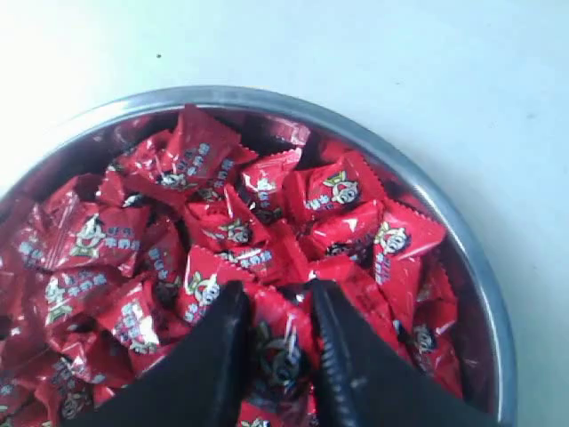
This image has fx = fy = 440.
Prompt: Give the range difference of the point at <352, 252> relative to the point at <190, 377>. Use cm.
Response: 11.5 cm

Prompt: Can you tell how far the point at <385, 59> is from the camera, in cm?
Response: 20.4 cm

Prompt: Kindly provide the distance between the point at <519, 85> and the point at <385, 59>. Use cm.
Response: 6.2 cm

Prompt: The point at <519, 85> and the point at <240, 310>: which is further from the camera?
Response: The point at <519, 85>

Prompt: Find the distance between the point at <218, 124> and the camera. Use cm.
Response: 17.8 cm

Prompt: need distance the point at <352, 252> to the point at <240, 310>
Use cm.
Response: 9.9 cm

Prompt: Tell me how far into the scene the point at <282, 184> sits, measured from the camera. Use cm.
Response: 18.7 cm

